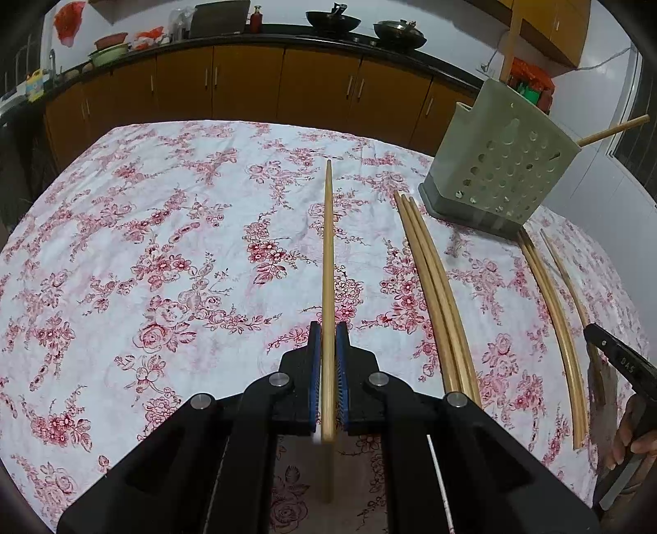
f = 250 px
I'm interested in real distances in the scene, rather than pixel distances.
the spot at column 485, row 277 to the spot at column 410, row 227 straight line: 78 millimeters
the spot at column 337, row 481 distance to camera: 84 millimeters
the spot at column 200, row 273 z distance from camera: 138 millimeters
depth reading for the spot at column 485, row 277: 186 millimeters
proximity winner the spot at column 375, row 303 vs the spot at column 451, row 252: the spot at column 375, row 303
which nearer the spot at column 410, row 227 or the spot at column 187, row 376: the spot at column 187, row 376
